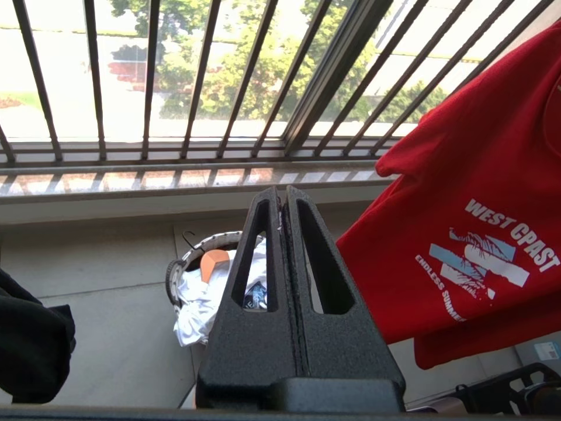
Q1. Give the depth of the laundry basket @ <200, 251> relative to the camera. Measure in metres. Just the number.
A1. 1.14

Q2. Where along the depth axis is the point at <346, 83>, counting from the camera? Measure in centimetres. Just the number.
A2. 122

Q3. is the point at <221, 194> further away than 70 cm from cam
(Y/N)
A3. Y

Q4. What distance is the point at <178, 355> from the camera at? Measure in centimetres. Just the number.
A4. 124

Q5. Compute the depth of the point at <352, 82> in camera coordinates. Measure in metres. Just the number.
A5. 1.23

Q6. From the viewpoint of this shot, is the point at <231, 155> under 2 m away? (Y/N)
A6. Y

